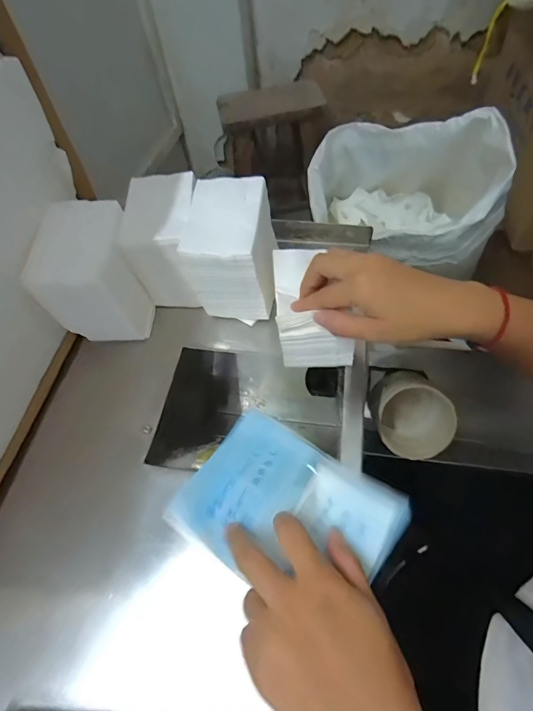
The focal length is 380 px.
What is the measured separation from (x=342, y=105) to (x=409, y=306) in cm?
142.9

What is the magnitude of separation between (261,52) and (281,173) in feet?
1.383

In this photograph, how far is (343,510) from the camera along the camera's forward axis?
29.4 cm

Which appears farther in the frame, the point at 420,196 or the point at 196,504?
the point at 420,196

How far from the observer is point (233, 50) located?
123.0 centimetres

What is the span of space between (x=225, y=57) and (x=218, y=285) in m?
1.291

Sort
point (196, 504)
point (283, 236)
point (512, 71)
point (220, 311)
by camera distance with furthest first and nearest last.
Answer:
point (512, 71) > point (283, 236) > point (220, 311) > point (196, 504)

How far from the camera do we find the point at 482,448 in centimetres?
48.0

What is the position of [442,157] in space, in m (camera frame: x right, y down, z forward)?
(0.363, -0.409, 0.766)

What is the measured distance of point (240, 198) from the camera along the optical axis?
1.156 feet

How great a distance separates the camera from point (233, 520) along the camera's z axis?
31.3 centimetres

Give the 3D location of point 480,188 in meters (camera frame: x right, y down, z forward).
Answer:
(0.456, -0.355, 0.789)

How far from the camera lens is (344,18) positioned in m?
1.189

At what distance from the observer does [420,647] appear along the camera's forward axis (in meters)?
0.529

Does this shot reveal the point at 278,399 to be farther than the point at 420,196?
No

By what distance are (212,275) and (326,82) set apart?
1359mm

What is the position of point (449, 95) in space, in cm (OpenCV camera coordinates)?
(62.8, -89.0, 126.5)

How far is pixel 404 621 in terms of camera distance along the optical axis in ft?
1.815

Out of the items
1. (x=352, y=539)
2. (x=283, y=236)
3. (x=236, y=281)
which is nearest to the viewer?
(x=352, y=539)

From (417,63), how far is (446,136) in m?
0.753

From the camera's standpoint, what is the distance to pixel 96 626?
1.024ft

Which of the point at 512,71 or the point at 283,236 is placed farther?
the point at 512,71
